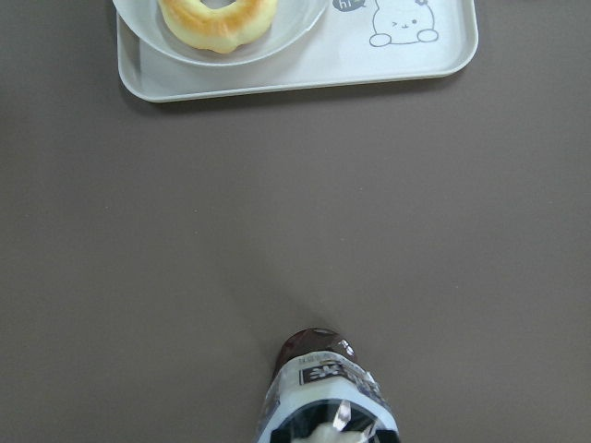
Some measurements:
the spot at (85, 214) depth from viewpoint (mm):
361
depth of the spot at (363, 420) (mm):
180
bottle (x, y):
(325, 383)
